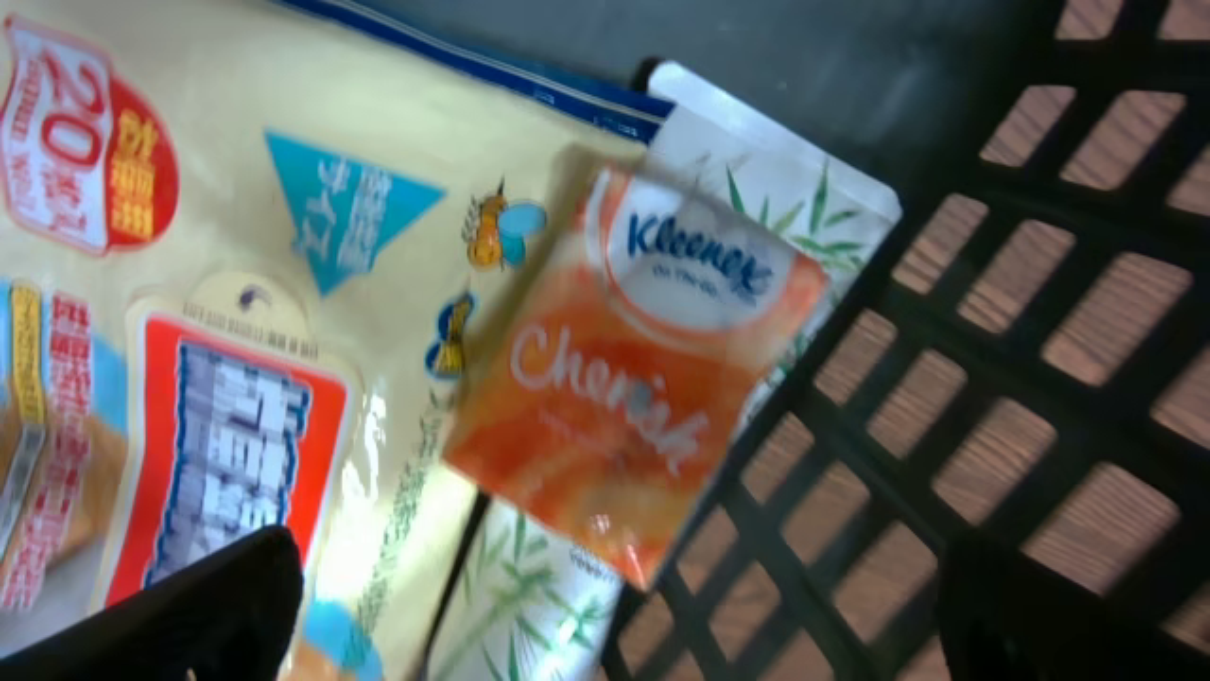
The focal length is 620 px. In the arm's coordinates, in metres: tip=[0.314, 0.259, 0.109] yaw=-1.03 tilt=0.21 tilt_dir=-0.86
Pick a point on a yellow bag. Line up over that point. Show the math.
Yellow bag: pixel (227, 379)
Where the gripper would land: (570, 444)
Offset right in the picture ≈ -0.068 m
Offset up in the picture ≈ 0.011 m
Picture right, in the arm's axes = (cos(yaw), sin(yaw)) = (cos(-1.03), sin(-1.03)) = (0.515, -0.857)
Picture up, in the arm's axes = (-sin(yaw), cos(yaw)) = (0.857, 0.515)
Move = offset right × picture right + offset up × picture up = -0.068 × (0.515, -0.857) + 0.011 × (0.857, 0.515) = (-0.026, 0.064) m
Target = tip + move = (0.314, 0.259) + (-0.026, 0.064) = (0.288, 0.323) m
Length of the move = √((-0.026)² + 0.064²) = 0.069 m
Lined up before the move (within 0.02 m)? 0.069 ≥ 0.02, so no
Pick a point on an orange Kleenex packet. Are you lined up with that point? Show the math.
Orange Kleenex packet: pixel (643, 379)
Where the gripper would land: (570, 444)
Offset right in the picture ≈ 0.015 m
Offset up in the picture ≈ 0.015 m
Picture right, in the arm's axes = (cos(yaw), sin(yaw)) = (cos(-1.03), sin(-1.03)) = (0.515, -0.857)
Picture up, in the arm's axes = (-sin(yaw), cos(yaw)) = (0.857, 0.515)
Move = offset right × picture right + offset up × picture up = 0.015 × (0.515, -0.857) + 0.015 × (0.857, 0.515) = (0.021, -0.005) m
Target = tip + move = (0.314, 0.259) + (0.021, -0.005) = (0.335, 0.254) m
Length of the move = √(0.021² + (-0.005)²) = 0.022 m
Lined up (within 0.02 m)? 0.022 ≥ 0.02, so no
